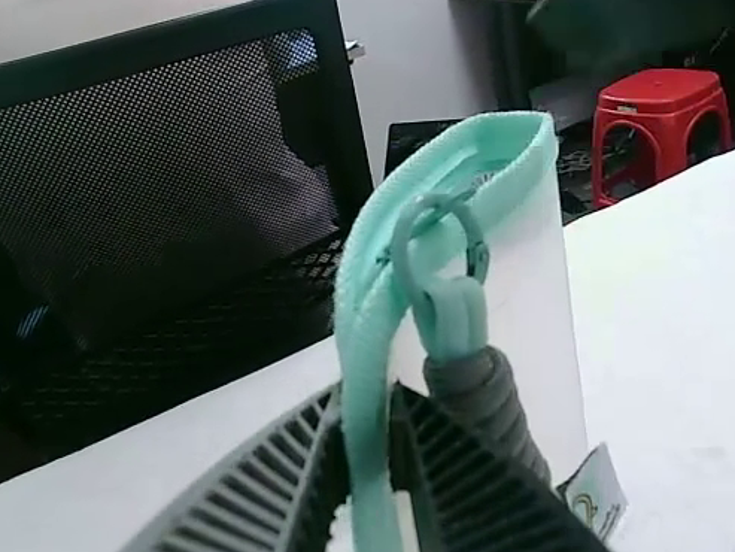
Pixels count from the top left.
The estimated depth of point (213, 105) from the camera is 70.2 cm.
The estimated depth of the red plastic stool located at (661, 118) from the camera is 178.6 cm.
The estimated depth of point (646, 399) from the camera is 33.5 cm.
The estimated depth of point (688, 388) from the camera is 33.2 cm.
